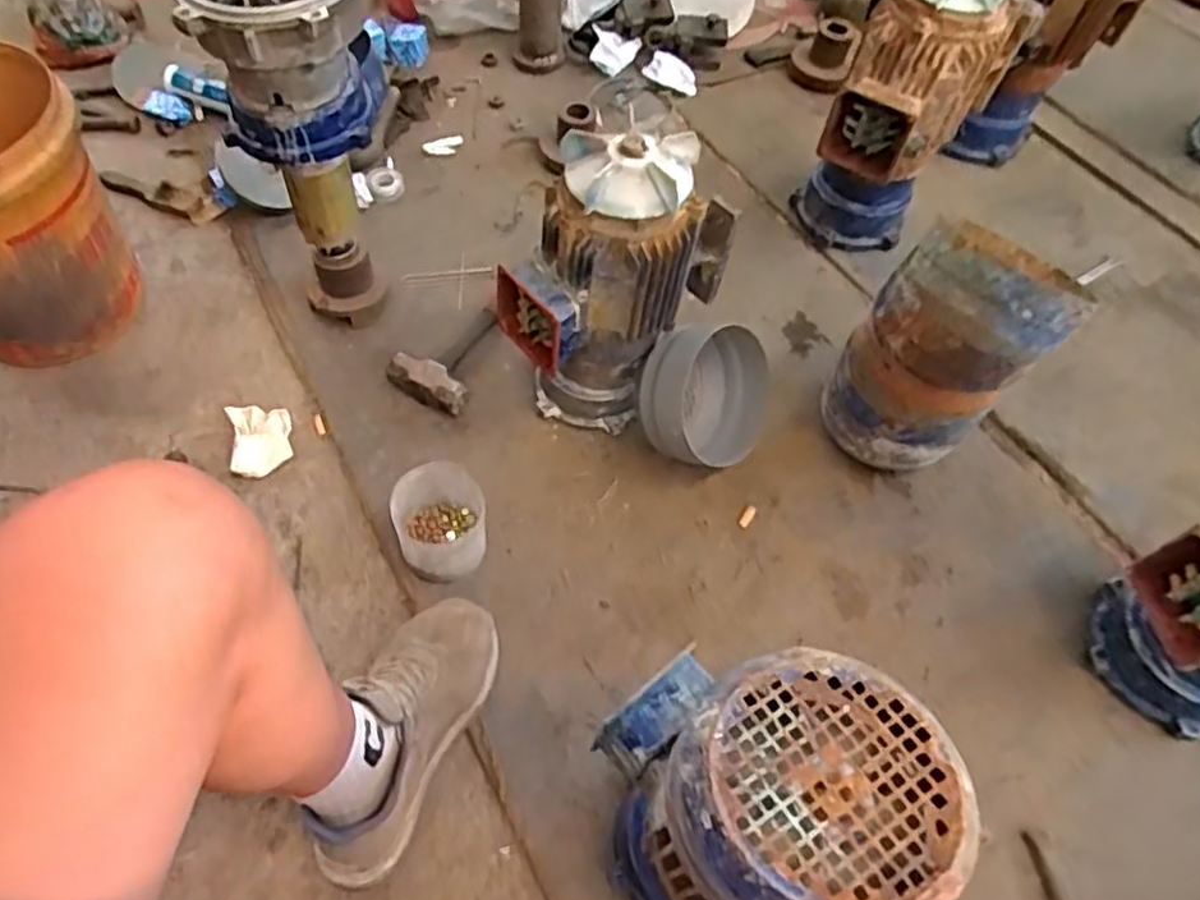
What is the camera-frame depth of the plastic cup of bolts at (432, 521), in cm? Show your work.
Edges: (437, 460), (438, 583)
True size across the line of sight ≈ 14.6 cm
Size in pixels = √((438 − 437)² + (583 − 460)²) = 123 px
Focal length ≈ 800 px
Distance = focal length × true size / size in pixels = 800 × 14.6 / 123 = 95.0 cm
